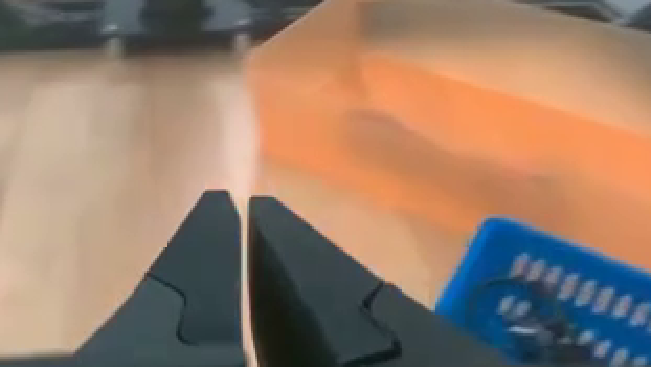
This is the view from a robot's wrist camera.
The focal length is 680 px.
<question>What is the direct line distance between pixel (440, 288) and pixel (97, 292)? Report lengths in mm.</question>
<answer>179</answer>
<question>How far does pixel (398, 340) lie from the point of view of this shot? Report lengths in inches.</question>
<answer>2.6</answer>
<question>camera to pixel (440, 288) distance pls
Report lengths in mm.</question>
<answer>379</answer>
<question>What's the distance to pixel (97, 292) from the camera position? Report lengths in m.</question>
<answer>0.348</answer>
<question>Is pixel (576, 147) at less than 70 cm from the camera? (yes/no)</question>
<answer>yes</answer>
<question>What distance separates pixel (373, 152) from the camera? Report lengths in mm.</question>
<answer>415</answer>
